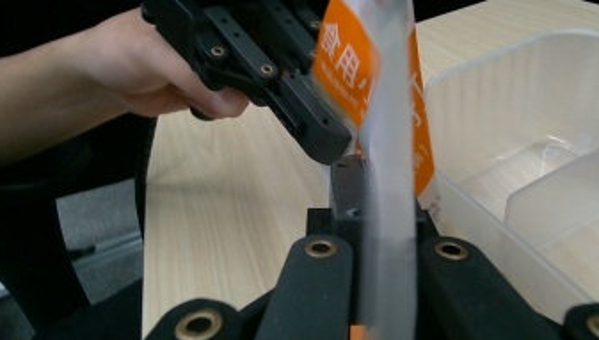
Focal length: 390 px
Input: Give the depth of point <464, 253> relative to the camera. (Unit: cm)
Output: Close to 6.8 centimeters.
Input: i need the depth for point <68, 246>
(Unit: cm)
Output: 129.5 centimeters or so.
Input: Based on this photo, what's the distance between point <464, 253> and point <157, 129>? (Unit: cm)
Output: Estimated: 45.4 centimeters.
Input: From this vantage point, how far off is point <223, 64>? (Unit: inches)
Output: I'd estimate 6.8 inches.
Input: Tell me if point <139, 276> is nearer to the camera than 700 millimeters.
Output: no
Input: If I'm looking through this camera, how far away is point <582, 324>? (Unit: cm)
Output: Depth: 5.3 centimeters.
